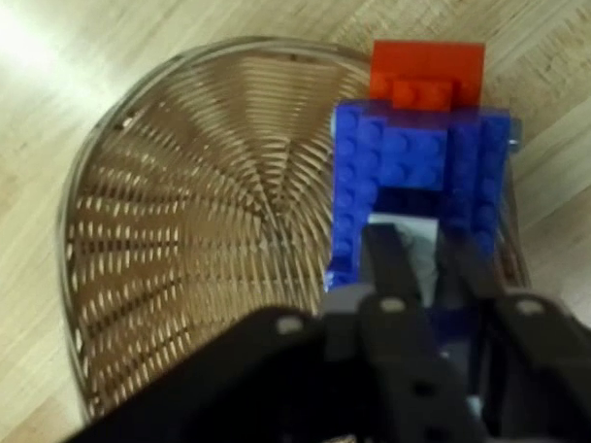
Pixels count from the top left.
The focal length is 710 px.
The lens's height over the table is 269 millimetres.
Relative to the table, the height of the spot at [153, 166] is 47 millimetres.
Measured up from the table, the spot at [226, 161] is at 40 millimetres.
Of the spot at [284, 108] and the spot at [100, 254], the spot at [100, 254] is higher.
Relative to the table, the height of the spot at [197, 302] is 43 millimetres.
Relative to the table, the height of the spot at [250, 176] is 40 millimetres.
